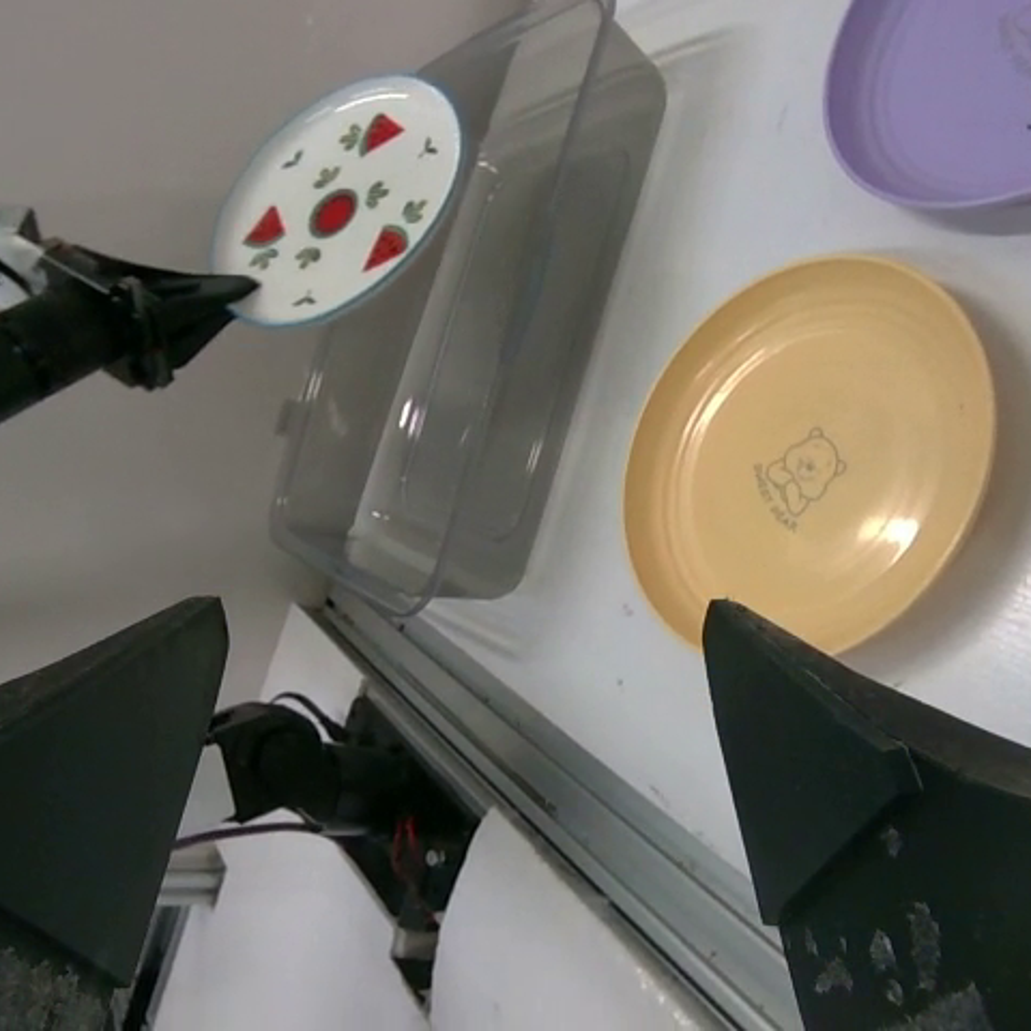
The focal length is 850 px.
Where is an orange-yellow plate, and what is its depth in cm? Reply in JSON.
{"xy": [808, 452], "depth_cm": 40.4}
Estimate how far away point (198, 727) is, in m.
0.136
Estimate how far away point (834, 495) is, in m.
0.387
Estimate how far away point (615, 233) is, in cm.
56.8
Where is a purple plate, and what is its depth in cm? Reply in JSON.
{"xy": [991, 89], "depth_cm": 37.1}
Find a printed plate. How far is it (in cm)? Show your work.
Pixel: (336, 198)
Endpoints: (254, 276), (447, 103)
Apparent size = √((447 − 254)² + (276 − 103)²) = 259 px
Actual size ≈ 17.2 cm
Distance from the camera = focal length × actual size ÷ apparent size = 850 × 17.2 ÷ 259 = 56.4 cm
